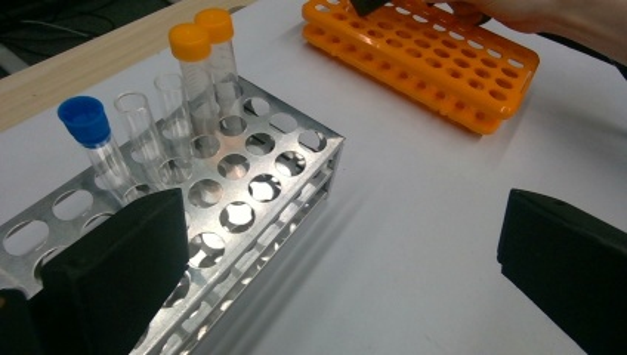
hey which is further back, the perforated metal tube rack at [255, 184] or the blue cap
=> The perforated metal tube rack is further.
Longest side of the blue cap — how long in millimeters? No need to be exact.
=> 22 mm or so.
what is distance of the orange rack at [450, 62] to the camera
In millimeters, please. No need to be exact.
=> Roughly 319 mm from the viewpoint.
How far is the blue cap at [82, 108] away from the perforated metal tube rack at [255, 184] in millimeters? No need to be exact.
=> That's roughly 89 mm.
